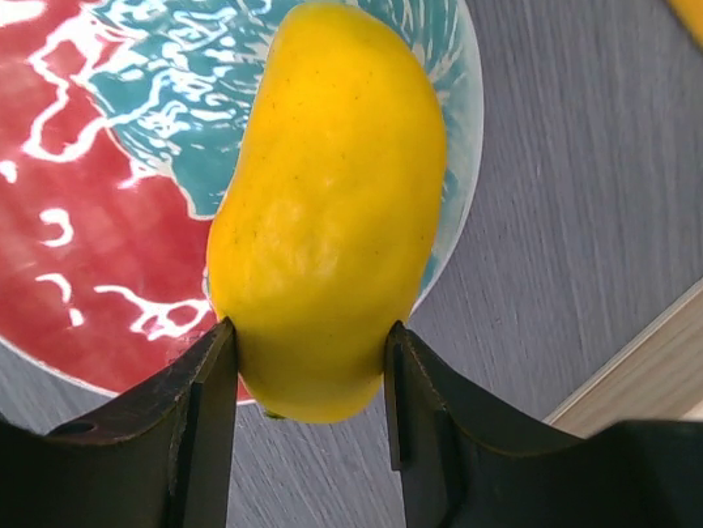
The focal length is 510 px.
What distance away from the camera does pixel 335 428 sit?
0.268 meters

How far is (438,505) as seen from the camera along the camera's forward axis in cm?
8.6

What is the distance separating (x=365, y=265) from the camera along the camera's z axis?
0.128 metres

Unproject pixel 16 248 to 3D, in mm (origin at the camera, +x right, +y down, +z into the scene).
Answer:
(-129, -6, 191)

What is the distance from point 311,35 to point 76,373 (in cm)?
16.3

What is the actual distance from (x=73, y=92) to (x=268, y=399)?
134 millimetres

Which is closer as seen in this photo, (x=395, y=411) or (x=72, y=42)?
(x=395, y=411)

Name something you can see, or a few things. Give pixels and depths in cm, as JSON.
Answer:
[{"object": "mango", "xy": [327, 186], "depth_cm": 12.5}, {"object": "plate", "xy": [26, 133], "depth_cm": 18.2}]

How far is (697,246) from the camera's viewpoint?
0.263 m

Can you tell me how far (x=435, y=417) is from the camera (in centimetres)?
8.7

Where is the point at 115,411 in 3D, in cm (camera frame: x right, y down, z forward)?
(-3.8, 2.4, 8.0)

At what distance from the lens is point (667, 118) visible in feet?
0.775

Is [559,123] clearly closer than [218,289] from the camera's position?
No

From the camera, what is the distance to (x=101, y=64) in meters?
0.181

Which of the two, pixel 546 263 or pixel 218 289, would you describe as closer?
pixel 218 289

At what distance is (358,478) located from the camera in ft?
0.927

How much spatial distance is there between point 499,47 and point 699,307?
167 mm

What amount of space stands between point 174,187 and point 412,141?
110mm
